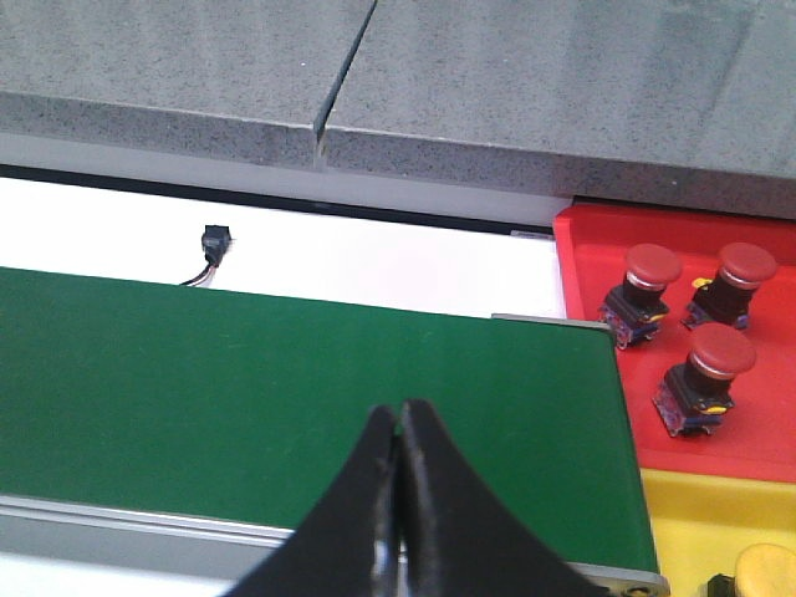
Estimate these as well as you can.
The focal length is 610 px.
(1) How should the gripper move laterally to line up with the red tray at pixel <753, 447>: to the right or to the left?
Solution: Right.
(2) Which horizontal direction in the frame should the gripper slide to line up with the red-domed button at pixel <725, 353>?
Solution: Right.
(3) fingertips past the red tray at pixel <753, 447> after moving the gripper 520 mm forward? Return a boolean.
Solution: True
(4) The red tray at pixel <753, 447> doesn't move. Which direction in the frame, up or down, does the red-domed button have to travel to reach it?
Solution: Down.
